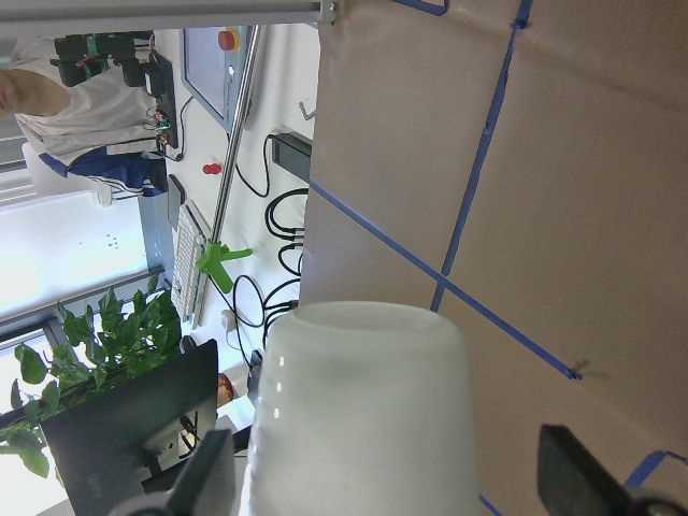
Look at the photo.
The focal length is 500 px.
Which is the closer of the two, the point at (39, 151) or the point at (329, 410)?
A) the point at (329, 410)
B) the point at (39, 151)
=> A) the point at (329, 410)
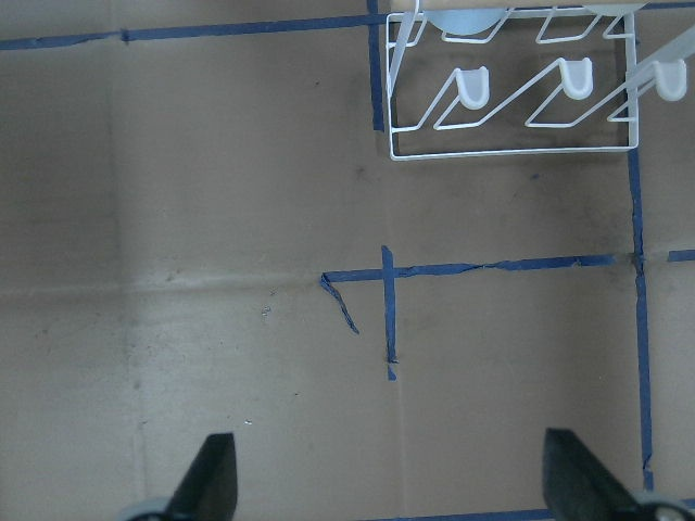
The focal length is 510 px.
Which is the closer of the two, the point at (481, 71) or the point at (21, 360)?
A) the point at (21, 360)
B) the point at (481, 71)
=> B) the point at (481, 71)
